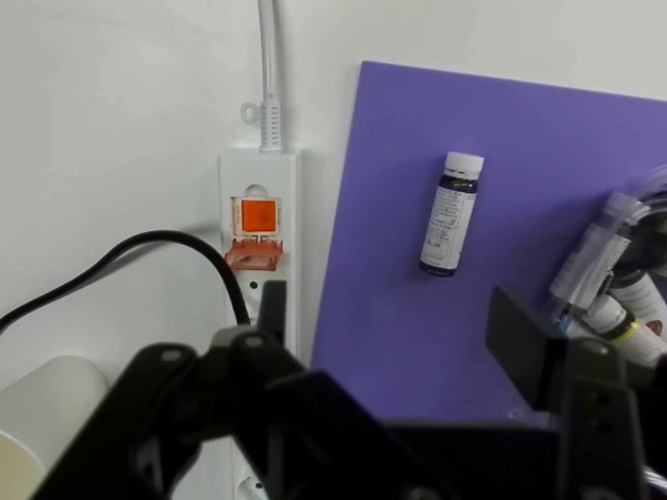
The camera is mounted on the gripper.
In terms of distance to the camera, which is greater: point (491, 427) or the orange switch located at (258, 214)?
the orange switch located at (258, 214)

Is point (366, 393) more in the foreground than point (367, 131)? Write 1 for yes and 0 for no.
0

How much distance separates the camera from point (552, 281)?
35.5 cm

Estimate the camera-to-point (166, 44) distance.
32.5 cm

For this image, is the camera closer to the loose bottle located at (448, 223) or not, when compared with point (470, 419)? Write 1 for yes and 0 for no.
1

